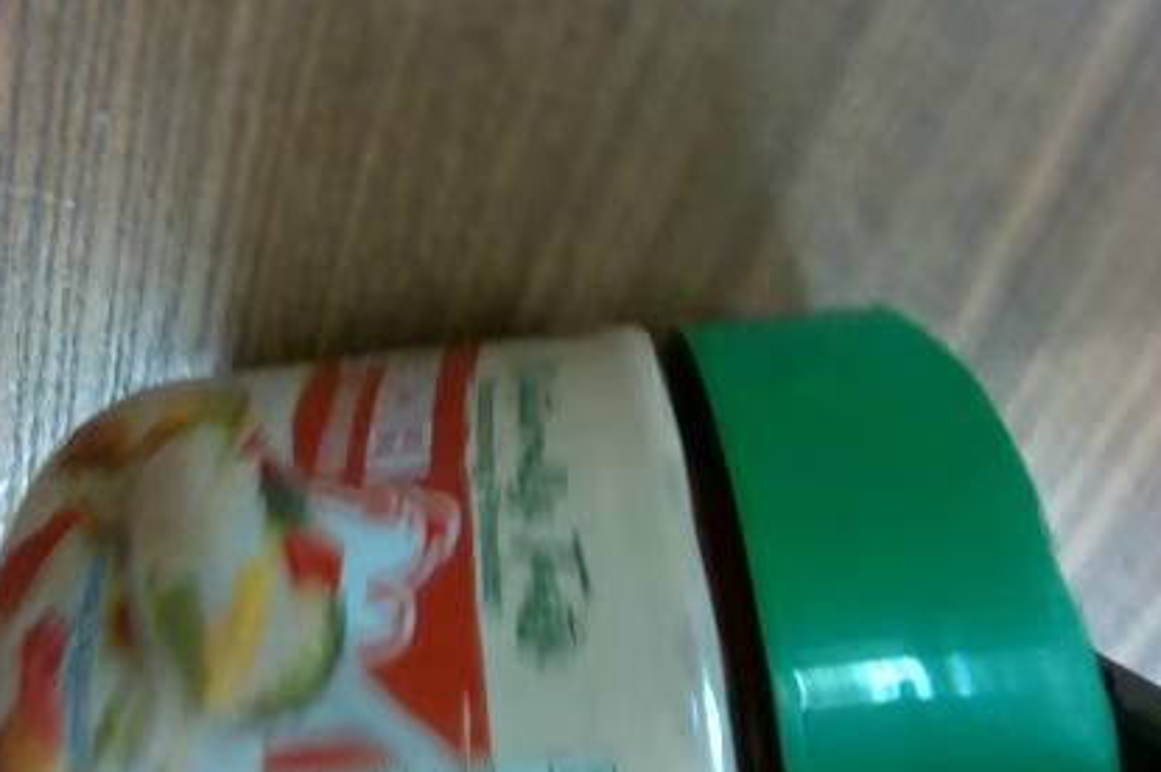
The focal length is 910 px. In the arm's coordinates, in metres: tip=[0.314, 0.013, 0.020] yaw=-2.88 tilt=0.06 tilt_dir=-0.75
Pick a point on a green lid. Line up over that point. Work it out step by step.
Green lid: at (932, 664)
Where the gripper would land: (500, 457)
Gap right in the picture ≈ 0.032 m
Gap up in the picture ≈ 0.019 m (measured in the arm's xy plane; from this camera angle, the point appears below the landing spot)
Picture right, in the arm's axes = (cos(yaw), sin(yaw)) = (cos(-2.88), sin(-2.88)) = (-0.966, -0.259)
Picture up, in the arm's axes = (-sin(yaw), cos(yaw)) = (0.259, -0.966)
Move = gap right * picture right + gap up * picture up = 0.032 * (-0.966, -0.259) + 0.019 * (0.259, -0.966) = (-0.026, -0.027) m
New position = tip + move = (0.314, 0.013) + (-0.026, -0.027) = (0.288, -0.014) m
Distance to move = sqrt((-0.026)^2 + (-0.027)^2) = 0.037 m
Lined up to begin with (within 0.02 m)? 0.037 >= 0.02, so no
